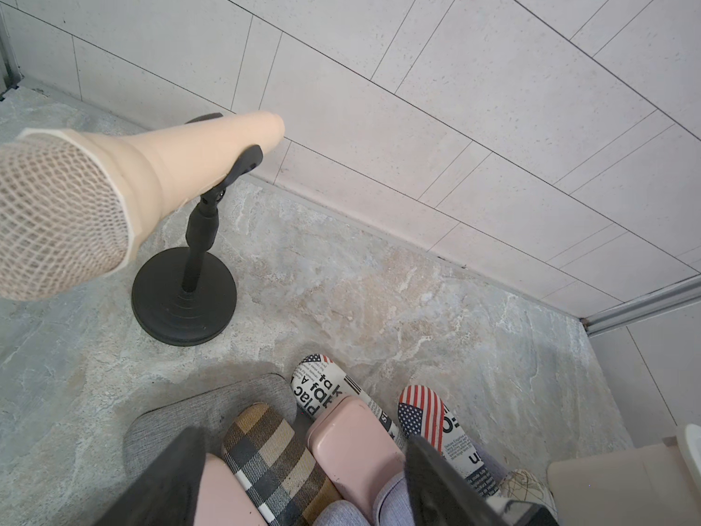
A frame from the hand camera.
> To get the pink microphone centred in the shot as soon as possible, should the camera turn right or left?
left
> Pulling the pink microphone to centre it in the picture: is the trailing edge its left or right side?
left
